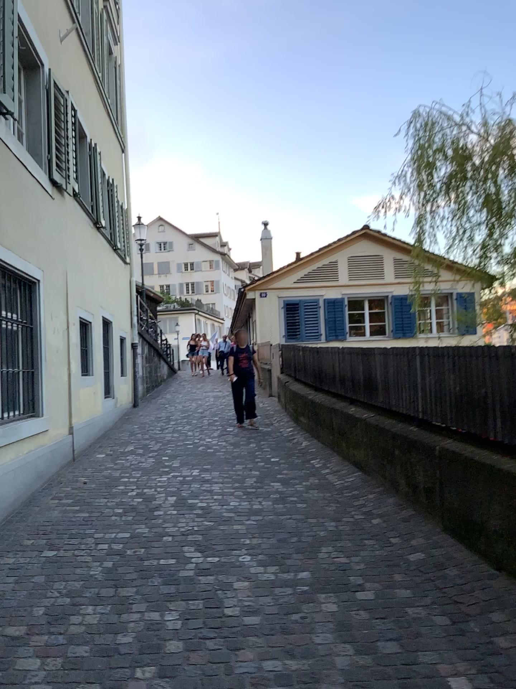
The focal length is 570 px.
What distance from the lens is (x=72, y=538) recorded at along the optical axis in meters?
3.99

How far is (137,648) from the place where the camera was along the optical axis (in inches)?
104

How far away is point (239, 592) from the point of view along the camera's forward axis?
10.4 feet

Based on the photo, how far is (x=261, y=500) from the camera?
4973mm

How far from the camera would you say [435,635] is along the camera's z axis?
2.72 m

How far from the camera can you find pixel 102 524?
168 inches

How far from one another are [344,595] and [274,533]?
3.49ft

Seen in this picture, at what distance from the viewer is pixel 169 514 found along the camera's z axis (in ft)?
15.0

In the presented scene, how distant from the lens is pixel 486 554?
11.2 feet

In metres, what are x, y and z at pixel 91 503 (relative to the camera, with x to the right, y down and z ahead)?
(-1.39, 1.39, 4.80)

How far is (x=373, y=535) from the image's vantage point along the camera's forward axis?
13.4 feet

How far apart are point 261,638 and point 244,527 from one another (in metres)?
1.57

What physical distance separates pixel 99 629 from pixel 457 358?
2745 millimetres

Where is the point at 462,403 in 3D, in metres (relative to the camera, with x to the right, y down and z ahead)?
(1.39, 0.45, 3.87)

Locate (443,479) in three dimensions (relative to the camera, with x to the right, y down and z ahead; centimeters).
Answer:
(131, 100, 403)
